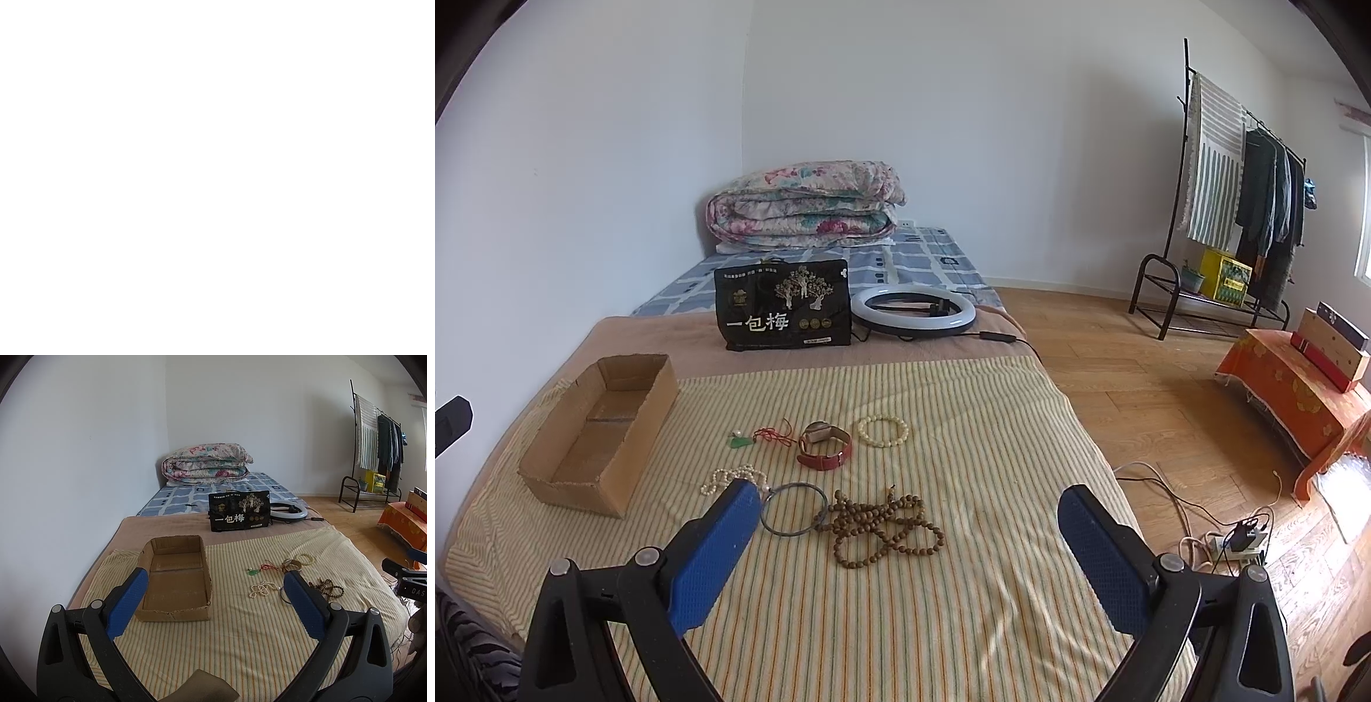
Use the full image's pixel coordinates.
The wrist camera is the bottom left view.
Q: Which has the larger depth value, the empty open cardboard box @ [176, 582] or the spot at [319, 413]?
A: spot at [319, 413]
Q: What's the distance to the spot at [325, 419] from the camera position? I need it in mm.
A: 1423
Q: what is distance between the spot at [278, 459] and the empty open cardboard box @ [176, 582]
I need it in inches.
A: 70.6
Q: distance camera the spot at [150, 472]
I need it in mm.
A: 1100
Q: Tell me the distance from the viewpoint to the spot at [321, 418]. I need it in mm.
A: 1425
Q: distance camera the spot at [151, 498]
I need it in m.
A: 1.127
